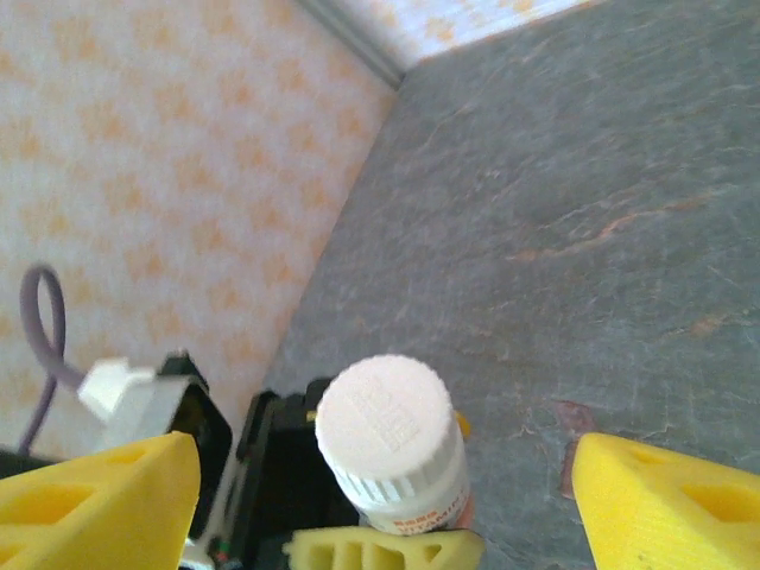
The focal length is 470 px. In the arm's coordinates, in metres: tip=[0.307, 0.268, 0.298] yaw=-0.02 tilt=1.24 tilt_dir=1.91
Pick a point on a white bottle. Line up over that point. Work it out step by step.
White bottle: pixel (388, 436)
Where the gripper would land: (754, 559)
Gap right in the picture ≈ -0.025 m
Gap up in the picture ≈ 0.015 m
Picture right, in the arm's axes = (cos(yaw), sin(yaw)) = (cos(-0.02), sin(-0.02)) = (1.000, -0.020)
Picture up, in the arm's axes = (-sin(yaw), cos(yaw)) = (0.020, 1.000)
Move = gap right * picture right + gap up * picture up = -0.025 * (1.000, -0.020) + 0.015 * (0.020, 1.000) = (-0.025, 0.015) m
Target = tip + move = (0.307, 0.268) + (-0.025, 0.015) = (0.282, 0.283) m
Distance to move = sqrt((-0.025)^2 + 0.015^2) = 0.029 m
Lined up to begin with (within 0.02 m)? 0.029 >= 0.02, so no
